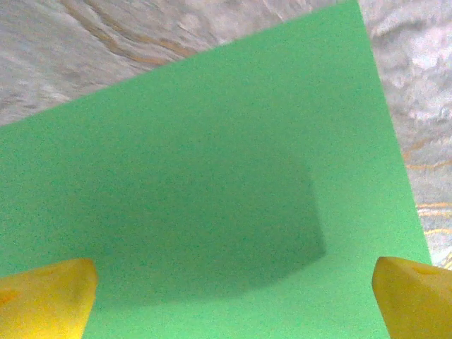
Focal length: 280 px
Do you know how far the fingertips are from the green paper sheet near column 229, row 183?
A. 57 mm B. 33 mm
B.

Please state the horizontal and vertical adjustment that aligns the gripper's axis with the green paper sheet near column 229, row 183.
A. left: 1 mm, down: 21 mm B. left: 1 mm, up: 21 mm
B.

